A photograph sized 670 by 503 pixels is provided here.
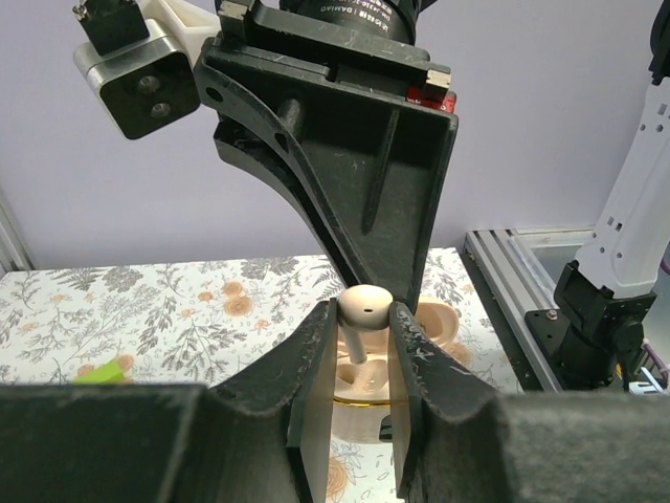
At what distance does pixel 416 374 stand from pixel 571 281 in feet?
1.472

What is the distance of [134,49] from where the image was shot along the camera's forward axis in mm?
193

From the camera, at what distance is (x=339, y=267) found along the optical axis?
190 mm

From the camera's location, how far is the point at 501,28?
0.598 metres

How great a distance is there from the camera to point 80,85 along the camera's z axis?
0.607m

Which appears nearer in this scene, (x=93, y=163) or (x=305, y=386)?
(x=305, y=386)

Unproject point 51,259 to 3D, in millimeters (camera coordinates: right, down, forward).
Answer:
(-455, 13, 754)

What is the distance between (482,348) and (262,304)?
1.004ft

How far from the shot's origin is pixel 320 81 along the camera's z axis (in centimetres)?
16.6

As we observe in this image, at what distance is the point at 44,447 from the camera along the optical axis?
3.2 centimetres

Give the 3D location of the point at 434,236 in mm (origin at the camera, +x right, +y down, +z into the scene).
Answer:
(178, -27, 789)

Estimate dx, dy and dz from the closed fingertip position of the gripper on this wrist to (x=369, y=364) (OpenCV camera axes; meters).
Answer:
(0.003, 0.017, 0.001)

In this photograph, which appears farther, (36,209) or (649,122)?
(36,209)

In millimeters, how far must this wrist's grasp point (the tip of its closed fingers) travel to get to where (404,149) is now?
67

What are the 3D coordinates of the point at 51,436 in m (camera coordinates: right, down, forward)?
(-0.020, 0.013, 0.033)

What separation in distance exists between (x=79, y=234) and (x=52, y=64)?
257mm

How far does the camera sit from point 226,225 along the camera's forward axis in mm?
743

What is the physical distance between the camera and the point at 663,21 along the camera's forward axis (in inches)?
12.99

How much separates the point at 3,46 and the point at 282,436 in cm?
71.0

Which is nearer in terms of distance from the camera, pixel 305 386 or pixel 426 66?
pixel 305 386

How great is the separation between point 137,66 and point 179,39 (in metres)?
0.021

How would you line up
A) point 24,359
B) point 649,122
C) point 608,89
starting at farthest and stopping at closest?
point 608,89 → point 24,359 → point 649,122

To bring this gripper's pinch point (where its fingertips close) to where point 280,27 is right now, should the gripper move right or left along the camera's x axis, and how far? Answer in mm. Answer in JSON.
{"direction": "left", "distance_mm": 29}

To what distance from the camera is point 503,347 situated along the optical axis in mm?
578

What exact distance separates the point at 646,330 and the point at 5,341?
0.843 meters

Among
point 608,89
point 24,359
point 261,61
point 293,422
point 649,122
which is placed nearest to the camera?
point 293,422

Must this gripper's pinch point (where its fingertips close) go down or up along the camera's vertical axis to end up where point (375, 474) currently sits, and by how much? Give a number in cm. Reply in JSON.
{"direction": "down", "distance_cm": 19.9}
